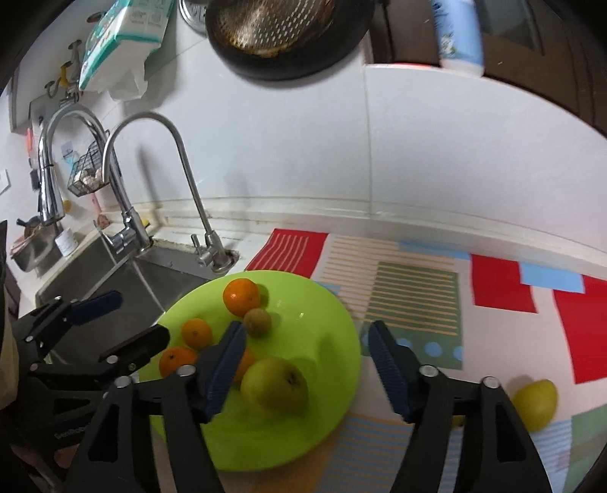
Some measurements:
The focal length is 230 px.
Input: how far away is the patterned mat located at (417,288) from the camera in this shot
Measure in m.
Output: About 0.250 m
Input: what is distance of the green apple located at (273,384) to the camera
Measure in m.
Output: About 0.140 m
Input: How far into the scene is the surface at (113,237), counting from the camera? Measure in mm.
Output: About 385 mm
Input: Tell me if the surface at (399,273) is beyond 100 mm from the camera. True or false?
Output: True
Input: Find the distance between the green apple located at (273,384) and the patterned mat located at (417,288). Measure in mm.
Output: About 194 mm
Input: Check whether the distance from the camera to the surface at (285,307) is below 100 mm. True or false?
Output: False
